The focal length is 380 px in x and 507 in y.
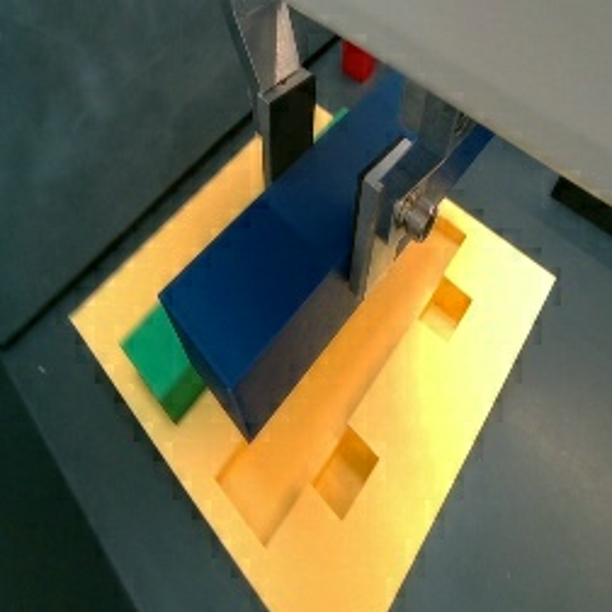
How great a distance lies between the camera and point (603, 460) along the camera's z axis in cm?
25.7

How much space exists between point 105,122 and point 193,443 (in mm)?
238

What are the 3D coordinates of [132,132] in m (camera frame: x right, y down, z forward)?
(-0.157, -0.118, 0.339)

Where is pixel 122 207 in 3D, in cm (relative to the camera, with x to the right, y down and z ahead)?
(-16.5, -6.7, 33.9)

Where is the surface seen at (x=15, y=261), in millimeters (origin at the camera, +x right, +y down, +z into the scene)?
(-232, -27, 298)

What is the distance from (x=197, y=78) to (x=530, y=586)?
405 millimetres

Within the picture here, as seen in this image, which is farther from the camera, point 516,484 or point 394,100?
point 516,484

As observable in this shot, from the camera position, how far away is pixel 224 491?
21.1 cm

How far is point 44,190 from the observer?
306 millimetres

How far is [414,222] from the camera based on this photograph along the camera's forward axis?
104 mm

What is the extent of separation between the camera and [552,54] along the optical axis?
0.05 m

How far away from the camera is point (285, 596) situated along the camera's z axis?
0.602 feet

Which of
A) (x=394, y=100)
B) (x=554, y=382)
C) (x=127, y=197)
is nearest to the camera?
(x=394, y=100)

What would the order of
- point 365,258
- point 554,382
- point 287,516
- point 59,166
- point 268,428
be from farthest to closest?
point 59,166
point 554,382
point 268,428
point 287,516
point 365,258

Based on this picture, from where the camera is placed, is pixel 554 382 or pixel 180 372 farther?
pixel 554 382

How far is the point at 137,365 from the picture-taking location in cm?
20.5

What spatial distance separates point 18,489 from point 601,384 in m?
0.39

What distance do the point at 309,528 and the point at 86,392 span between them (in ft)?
0.64

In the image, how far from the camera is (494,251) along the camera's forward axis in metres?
0.26

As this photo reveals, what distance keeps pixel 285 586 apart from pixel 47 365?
23.5cm

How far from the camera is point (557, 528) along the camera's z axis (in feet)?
0.79

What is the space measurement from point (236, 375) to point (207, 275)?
1.08 inches

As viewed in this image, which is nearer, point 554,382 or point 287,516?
point 287,516
